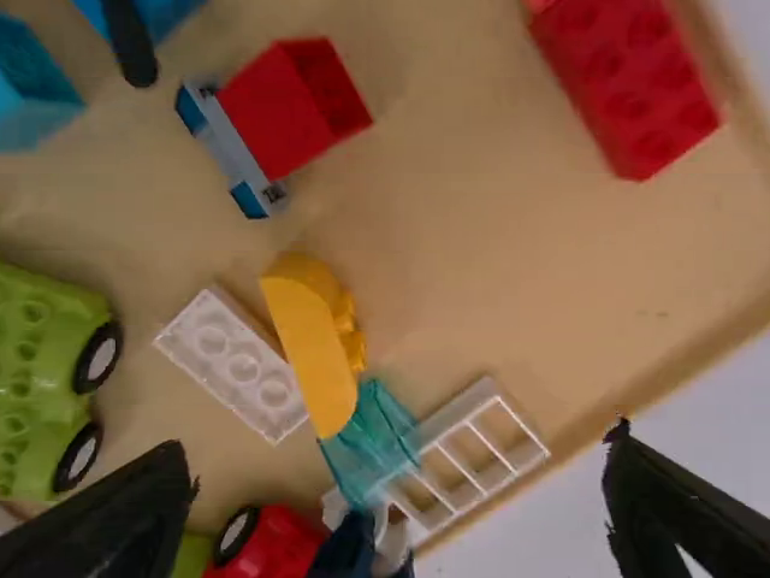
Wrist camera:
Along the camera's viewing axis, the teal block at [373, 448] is 18.7 centimeters out.
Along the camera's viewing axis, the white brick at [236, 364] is 18.4 centimeters out.
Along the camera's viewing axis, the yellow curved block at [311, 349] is 16.2 centimeters out.
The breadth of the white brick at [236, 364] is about 3.1 centimeters.
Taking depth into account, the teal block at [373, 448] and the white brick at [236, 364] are 6.4 centimeters apart.
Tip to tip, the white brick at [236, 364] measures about 6.4 centimeters.
